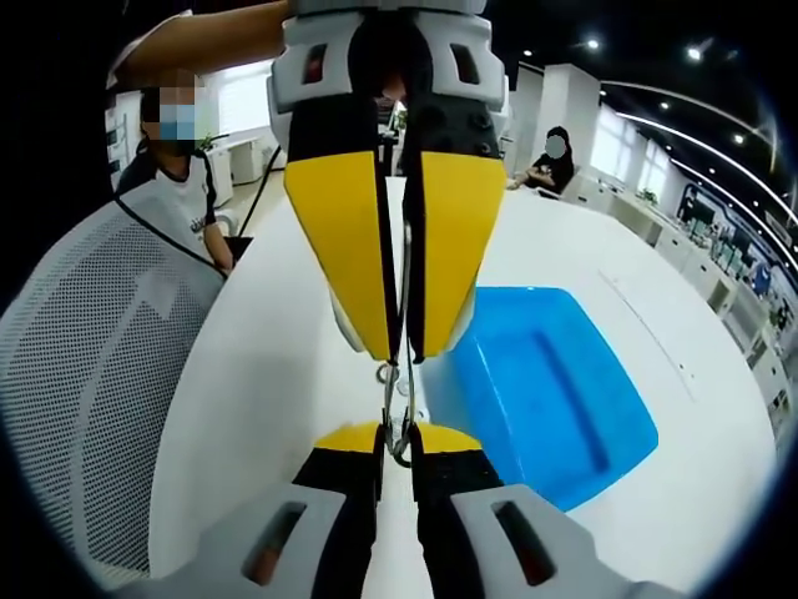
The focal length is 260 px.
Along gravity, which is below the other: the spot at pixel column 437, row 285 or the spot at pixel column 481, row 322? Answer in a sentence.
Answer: It's the spot at pixel column 481, row 322.
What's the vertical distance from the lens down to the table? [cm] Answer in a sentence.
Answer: The camera is at 16.7 cm.
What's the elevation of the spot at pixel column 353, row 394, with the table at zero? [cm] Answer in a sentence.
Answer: It's 0.0 cm up.
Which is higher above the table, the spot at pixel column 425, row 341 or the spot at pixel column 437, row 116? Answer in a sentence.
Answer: It's the spot at pixel column 437, row 116.
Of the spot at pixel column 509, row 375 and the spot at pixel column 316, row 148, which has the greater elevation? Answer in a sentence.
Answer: It's the spot at pixel column 316, row 148.
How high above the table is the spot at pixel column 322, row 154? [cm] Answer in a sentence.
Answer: Its height is 15.8 cm.
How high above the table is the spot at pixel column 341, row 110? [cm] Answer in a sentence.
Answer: It's 16.9 cm up.
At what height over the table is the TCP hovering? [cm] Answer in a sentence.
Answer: I'd estimate 3.9 cm.
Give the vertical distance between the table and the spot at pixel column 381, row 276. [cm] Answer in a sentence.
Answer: It's 13.6 cm up.
